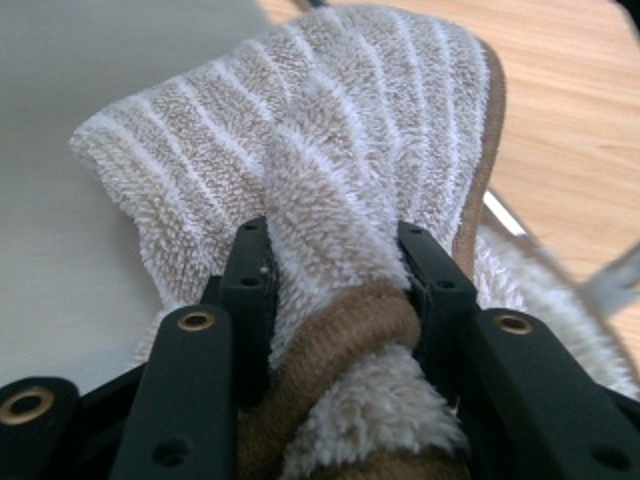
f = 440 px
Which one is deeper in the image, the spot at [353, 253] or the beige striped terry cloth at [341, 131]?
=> I'd go with the beige striped terry cloth at [341, 131].
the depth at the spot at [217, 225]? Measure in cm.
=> Depth: 11.0 cm.
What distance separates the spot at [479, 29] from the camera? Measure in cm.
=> About 25.5 cm.
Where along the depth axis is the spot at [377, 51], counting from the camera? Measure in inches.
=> It's about 4.9 in away.
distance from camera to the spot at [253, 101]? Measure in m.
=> 0.127 m.
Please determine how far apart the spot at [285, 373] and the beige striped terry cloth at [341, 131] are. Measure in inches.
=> Estimated: 2.5 in.
